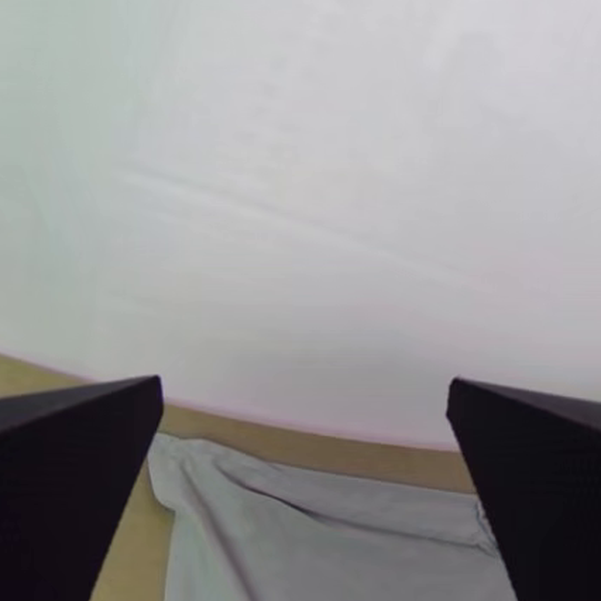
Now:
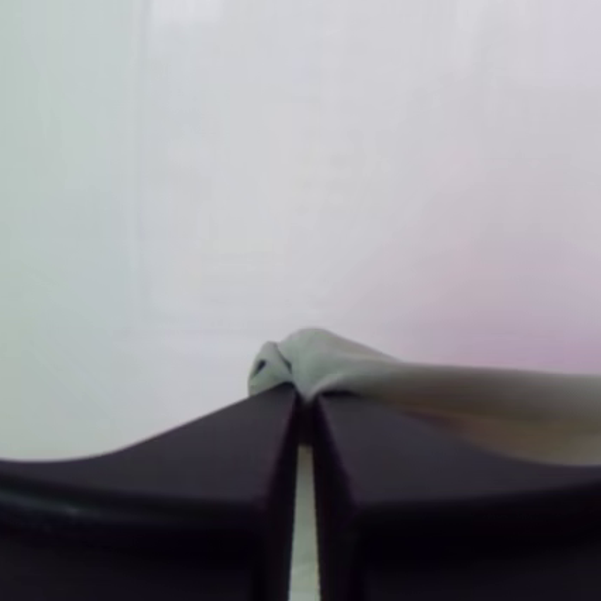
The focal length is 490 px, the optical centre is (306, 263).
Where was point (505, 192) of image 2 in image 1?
[469, 93]
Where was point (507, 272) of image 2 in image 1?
[453, 160]
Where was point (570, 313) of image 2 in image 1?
[495, 219]
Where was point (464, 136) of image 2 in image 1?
[450, 39]
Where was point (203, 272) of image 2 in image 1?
[218, 81]
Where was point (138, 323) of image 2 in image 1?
[145, 113]
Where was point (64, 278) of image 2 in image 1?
[96, 57]
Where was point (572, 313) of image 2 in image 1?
[497, 220]
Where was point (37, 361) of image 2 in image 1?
[35, 134]
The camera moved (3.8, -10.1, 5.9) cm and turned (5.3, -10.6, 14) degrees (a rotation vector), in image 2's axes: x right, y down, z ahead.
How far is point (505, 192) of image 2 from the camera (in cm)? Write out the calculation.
Same point in image 1: (469, 93)
Lens distortion: too large to triangulate
Estimated depth: about 30.9 cm
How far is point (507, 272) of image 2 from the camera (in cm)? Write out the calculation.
Same point in image 1: (453, 160)
Lens distortion: too large to triangulate
Estimated depth: about 33.9 cm
